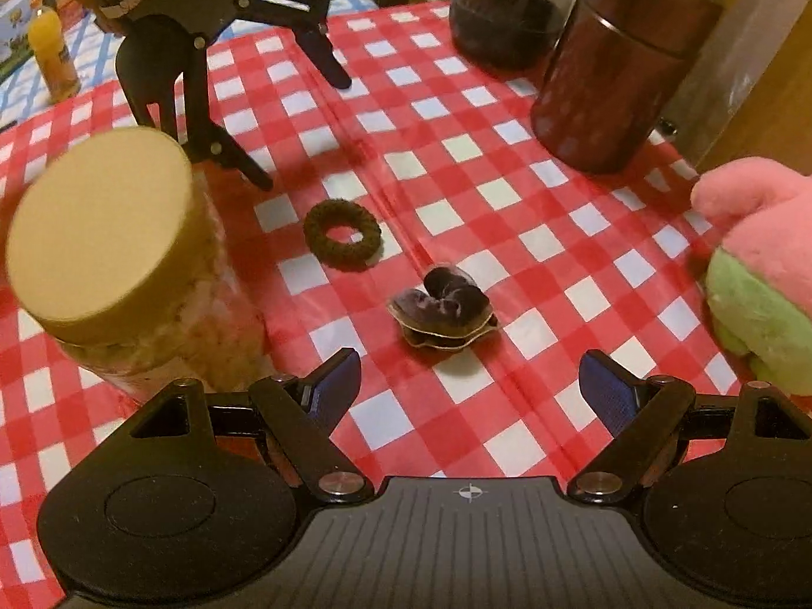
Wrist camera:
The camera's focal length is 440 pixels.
Input: Would sliding the dark red canister leftward in the image start closing the horizontal gap to the crumpled dark purple scrunchie?
Output: yes
Input: Taking the top-left corner as the origin, which would have the minimum y pixel coordinate, the dark red canister or the gold lid?
Output: the dark red canister
Input: Switching sharp focus from the dark red canister to the gold lid, should the focus distance move farther or nearer?
Output: nearer
Input: To stack the gold lid on top of the crumpled dark purple scrunchie, which way across the picture must the gold lid be moved, right or left?
Output: right
Input: If an outpainting tool extended the scene outward past the dark red canister, away from the gold lid, which border would grow, right or left?
Output: right
Input: Relative to the dark red canister, does the gold lid belong to the background or the foreground of the shot?
Output: the foreground
